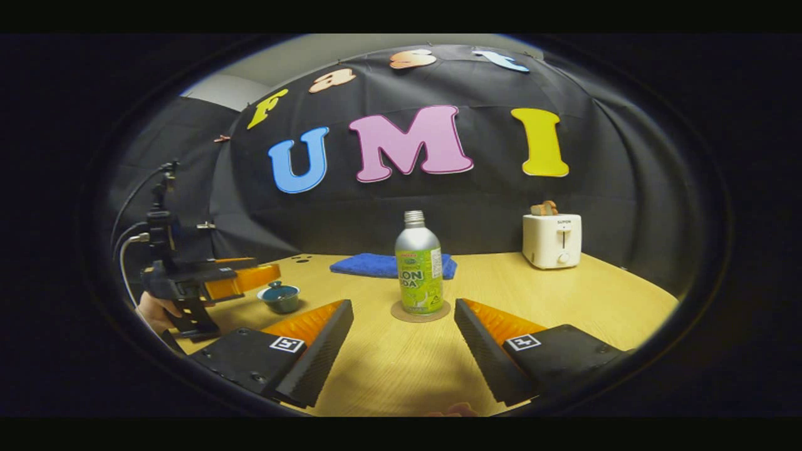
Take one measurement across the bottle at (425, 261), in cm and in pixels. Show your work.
Actual span ≈ 6.1 cm
Edge pixels: (397, 265), (441, 260)
Apparent span = √((441 − 397)² + (265 − 260)²) = 44 px
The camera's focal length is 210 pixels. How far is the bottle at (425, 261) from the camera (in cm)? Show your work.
Depth = focal length × actual span ÷ apparent span = 210 × 6.1 ÷ 44 = 29.1 cm
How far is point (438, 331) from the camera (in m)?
0.243
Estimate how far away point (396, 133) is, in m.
0.566
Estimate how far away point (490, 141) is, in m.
0.489
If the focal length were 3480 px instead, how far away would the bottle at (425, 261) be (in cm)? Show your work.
Depth = focal length × actual span ÷ apparent span = 3480 × 6.1 ÷ 44 = 482.5 cm
